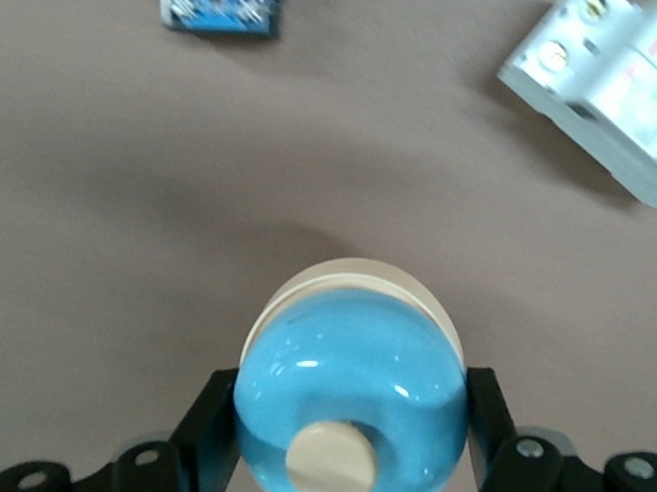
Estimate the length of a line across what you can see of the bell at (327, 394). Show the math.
Real size ≈ 5.4 cm
Opposite edges: (234, 394), (466, 394)
Size in pixels = 466 - 234 = 232 px
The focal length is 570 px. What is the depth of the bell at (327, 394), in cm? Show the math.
Distance from the camera = focal length × real size / size in pixels = 570 × 5.4 / 232 = 13.3 cm
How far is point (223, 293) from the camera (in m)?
0.22
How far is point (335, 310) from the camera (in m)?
0.13
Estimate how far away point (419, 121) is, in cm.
21.0
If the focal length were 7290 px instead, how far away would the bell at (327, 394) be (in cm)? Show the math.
Distance from the camera = focal length × real size / size in pixels = 7290 × 5.4 / 232 = 169.7 cm
